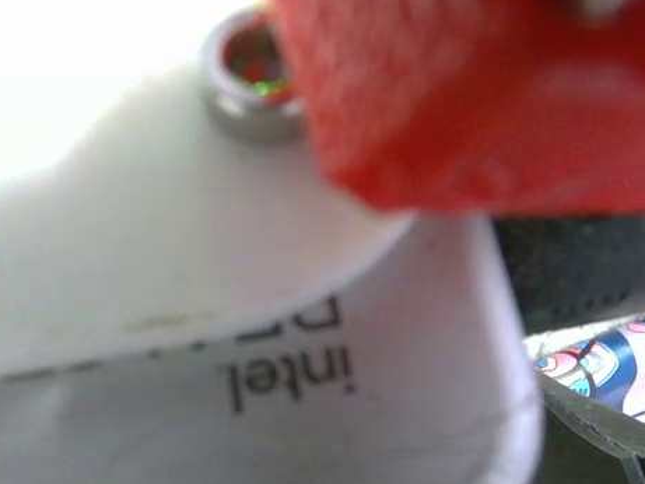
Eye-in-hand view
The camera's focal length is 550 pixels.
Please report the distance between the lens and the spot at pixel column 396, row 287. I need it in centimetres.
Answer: roughly 4.1 centimetres
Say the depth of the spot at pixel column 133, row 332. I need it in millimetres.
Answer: roughly 37 millimetres
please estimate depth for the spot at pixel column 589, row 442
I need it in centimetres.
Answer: roughly 7.6 centimetres
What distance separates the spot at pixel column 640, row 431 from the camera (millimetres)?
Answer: roughly 78 millimetres
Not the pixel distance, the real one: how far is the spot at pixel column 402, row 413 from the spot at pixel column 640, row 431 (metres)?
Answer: roughly 0.059 metres
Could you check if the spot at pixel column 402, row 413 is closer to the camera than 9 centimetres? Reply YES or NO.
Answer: YES
